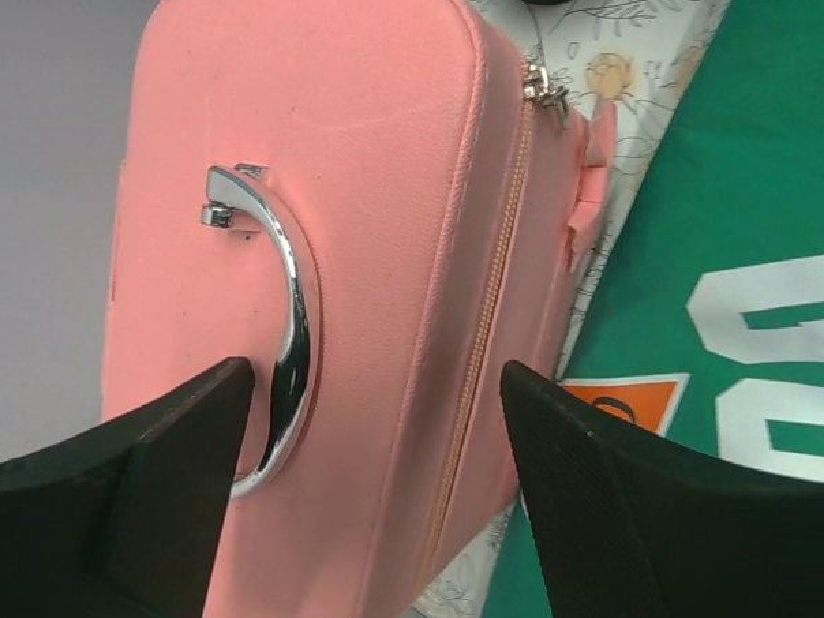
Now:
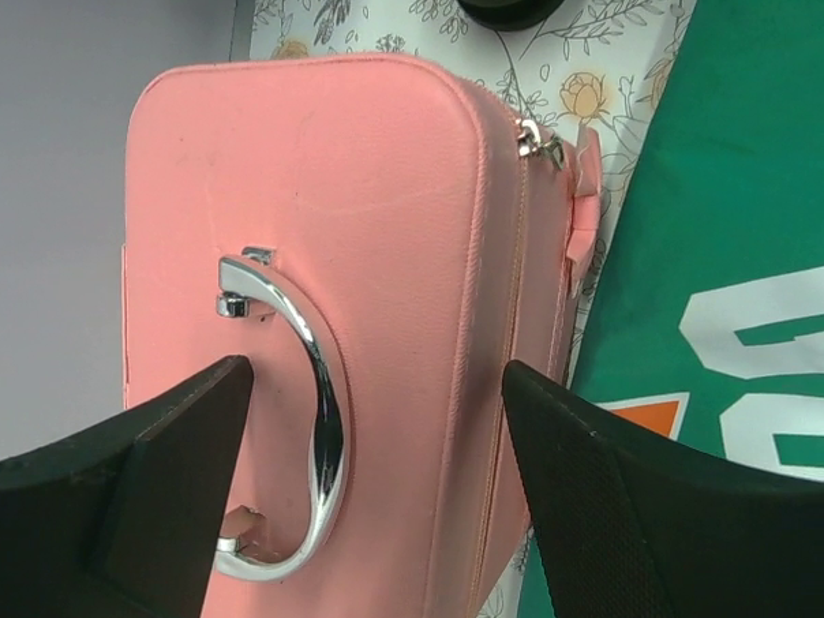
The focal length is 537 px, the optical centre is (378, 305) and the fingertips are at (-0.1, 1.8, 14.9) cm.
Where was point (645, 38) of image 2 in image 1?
[677, 25]
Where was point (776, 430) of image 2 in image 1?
[770, 416]
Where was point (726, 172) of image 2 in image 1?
[751, 155]
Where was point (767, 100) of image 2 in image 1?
[801, 86]
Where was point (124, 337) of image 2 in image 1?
[113, 254]
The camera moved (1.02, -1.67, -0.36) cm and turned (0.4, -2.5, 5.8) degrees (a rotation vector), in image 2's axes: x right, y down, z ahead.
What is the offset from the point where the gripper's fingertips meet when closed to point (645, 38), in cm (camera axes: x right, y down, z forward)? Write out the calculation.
In image 1: (677, 25)
Lens distortion: small
Without the rotation = (677, 25) rotated by (-0.4, 2.5, -5.8) degrees = (677, -8)
Disparity in y = -8 - 38 = -46 px
Pixels from centre = -8 - 305 = -313 px
Depth = (focal length * move down - pixels from centre * move ahead) / disparity = (537 * (-1.67) - (-313) * (-0.36)) / (-46) = (-896.79 - 112.68) / (-46) = -1009.47 / (-46) = 21.9 cm
Right of the camera ≈ 11.0 cm
Down from the camera ≈ -11.0 cm
From the fingertips = (right, down, depth) - fingertips = (11.0, -11.0, 21.9) - (-0.1, 1.8, 14.9) = (11.1, -12.8, 7.0) cm
Is that point where the fingertips would close? no
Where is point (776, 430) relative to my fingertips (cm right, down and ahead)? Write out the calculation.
In image 1: (770, 416)
Lens distortion: small
Without the rotation = (770, 416) rotated by (-0.4, 2.5, -5.8) degrees = (818, 381)
Disparity in y = 381 - 430 = -49 px
Pixels from centre = 381 - 305 = 76 px
Depth = (focal length * move down - pixels from centre * move ahead) / disparity = (537 * (-1.67) - 76 * (-0.36)) / (-49) = (-896.79 - (-27.36)) / (-49) = -869.43 / (-49) = 17.7 cm
Right of the camera ≈ 13.3 cm
Down from the camera ≈ 4.2 cm
From the fingertips = (right, down, depth) - fingertips = (13.3, 4.2, 17.7) - (-0.1, 1.8, 14.9) = (13.4, 2.4, 2.8) cm
Is that point where the fingertips would close? no
